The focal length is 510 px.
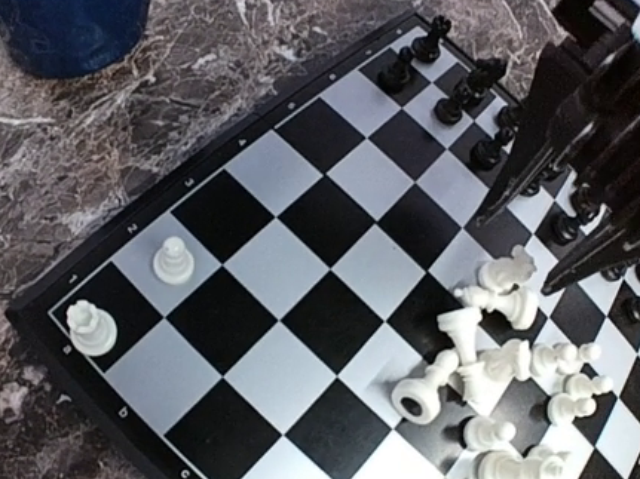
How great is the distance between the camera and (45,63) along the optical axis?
8.45 inches

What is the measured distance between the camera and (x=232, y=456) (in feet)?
0.57

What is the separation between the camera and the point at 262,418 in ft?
0.59

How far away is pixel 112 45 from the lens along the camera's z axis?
0.22m

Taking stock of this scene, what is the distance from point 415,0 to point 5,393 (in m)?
0.34

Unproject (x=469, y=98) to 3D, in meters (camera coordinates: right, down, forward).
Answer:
(0.085, -0.079, 0.272)

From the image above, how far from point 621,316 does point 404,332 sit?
0.458 feet

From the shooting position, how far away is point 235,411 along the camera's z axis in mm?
179

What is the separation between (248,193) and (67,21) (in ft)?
0.37

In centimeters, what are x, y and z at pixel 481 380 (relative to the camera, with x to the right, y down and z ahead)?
(6.8, 5.8, 20.0)

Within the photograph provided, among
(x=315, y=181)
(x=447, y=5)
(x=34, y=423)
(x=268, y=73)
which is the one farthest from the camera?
(x=447, y=5)

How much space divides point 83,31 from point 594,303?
11.39 inches

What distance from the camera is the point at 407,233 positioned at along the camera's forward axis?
229 mm

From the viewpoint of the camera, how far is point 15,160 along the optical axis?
0.21 meters

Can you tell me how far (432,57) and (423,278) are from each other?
13.3 centimetres

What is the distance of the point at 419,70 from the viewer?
0.28 meters

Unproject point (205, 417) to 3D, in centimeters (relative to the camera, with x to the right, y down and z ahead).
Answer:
(-4.1, 6.5, 17.5)

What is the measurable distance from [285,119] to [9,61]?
0.506 feet

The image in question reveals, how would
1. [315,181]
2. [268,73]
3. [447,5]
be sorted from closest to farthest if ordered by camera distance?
[315,181] < [268,73] < [447,5]

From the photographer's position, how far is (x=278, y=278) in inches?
8.05

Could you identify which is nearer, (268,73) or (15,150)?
(15,150)

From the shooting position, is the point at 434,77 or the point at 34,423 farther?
the point at 434,77

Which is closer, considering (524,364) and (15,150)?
(524,364)
